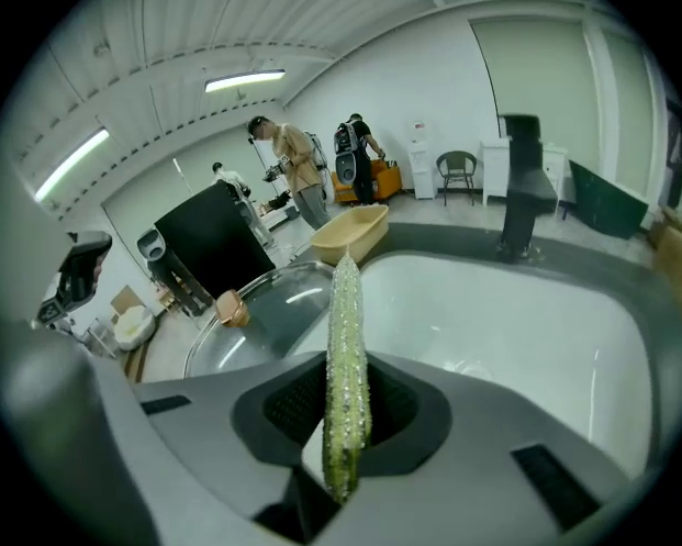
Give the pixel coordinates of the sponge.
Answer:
(347, 355)

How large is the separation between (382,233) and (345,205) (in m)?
3.294

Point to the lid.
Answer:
[268,316]

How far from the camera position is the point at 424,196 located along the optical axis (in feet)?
7.793

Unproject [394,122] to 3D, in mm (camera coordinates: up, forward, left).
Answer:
(2512, 2087, -885)

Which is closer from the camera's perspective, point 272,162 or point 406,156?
point 406,156

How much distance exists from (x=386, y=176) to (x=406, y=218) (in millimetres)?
961

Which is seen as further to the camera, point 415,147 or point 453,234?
point 415,147

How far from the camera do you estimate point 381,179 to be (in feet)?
7.933

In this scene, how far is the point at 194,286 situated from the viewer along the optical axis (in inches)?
70.26

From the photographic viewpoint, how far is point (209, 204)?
59.9 cm

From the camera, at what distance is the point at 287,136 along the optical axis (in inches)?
46.68

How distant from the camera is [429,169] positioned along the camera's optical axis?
6.699 ft

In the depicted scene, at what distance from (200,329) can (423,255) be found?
8.100 ft

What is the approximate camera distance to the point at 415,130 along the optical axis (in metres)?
1.814

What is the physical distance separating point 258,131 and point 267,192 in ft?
9.624

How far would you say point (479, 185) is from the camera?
1878 millimetres

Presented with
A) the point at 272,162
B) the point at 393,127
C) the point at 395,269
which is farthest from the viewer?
the point at 272,162

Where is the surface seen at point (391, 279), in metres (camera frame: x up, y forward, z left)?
(-0.010, 0.248, -0.078)
